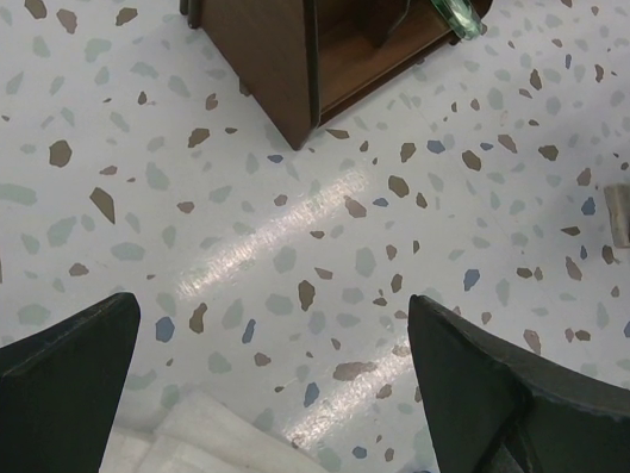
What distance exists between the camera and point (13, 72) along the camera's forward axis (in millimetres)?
301

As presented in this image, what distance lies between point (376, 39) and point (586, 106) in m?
0.232

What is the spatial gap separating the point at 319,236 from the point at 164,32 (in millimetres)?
189

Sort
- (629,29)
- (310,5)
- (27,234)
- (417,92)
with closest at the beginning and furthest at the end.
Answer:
1. (310,5)
2. (27,234)
3. (417,92)
4. (629,29)

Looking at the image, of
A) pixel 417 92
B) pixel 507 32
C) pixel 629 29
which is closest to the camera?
pixel 417 92

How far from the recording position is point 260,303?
311 millimetres

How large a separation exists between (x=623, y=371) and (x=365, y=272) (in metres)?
0.224

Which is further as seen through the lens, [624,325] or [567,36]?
[567,36]

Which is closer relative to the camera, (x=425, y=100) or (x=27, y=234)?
(x=27, y=234)

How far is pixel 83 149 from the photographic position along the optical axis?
0.993 ft

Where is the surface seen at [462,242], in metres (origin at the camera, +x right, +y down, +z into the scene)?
(0.113, 0.005, 0.361)

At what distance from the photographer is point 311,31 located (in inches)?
9.43

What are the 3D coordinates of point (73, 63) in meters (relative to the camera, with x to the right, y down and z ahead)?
(-0.169, -0.120, 0.313)

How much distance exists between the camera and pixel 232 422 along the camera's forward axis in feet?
0.884

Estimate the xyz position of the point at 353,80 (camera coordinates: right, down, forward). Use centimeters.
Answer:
(2.6, -10.6, 31.4)

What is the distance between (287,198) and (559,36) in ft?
1.028

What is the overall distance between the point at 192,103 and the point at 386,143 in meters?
0.150

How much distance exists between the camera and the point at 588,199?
1.317 ft

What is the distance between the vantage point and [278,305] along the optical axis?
0.314m

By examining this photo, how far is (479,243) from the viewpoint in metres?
0.364

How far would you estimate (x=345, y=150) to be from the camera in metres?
0.352

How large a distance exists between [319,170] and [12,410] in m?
0.282

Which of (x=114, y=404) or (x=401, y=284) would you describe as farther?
(x=401, y=284)
